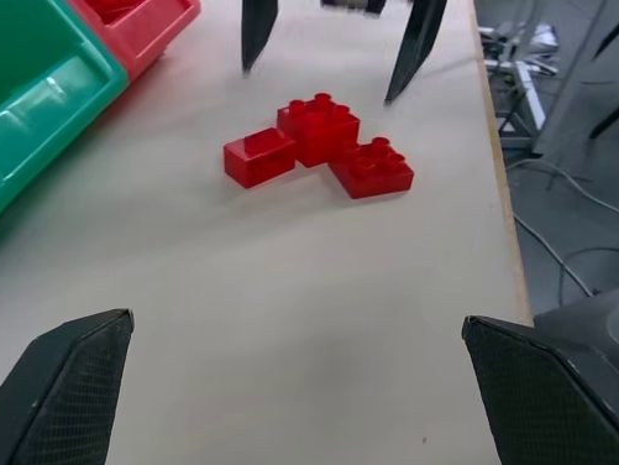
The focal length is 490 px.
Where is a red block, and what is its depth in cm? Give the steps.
Position in the image: (320, 124)
Opposite edges: (305, 101), (338, 155)
Size in the image = √((338 − 305)² + (155 − 101)²) = 63 px
Real size ≈ 3.1 cm
Depth = focal length × real size ÷ size in the image = 490 × 3.1 ÷ 63 = 24.1 cm
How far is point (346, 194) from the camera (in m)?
0.233
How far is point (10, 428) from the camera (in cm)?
5.9
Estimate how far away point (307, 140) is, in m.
0.228
